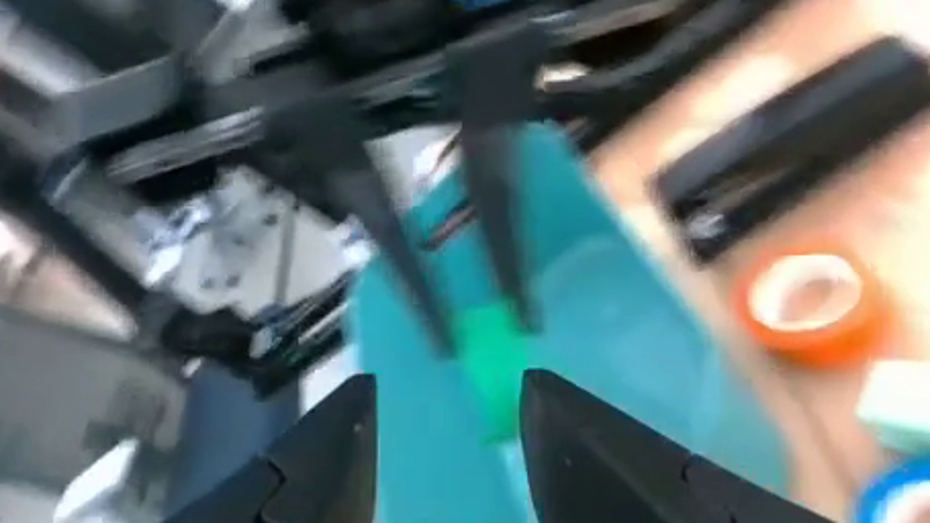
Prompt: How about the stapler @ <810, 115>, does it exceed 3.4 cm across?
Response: Yes.

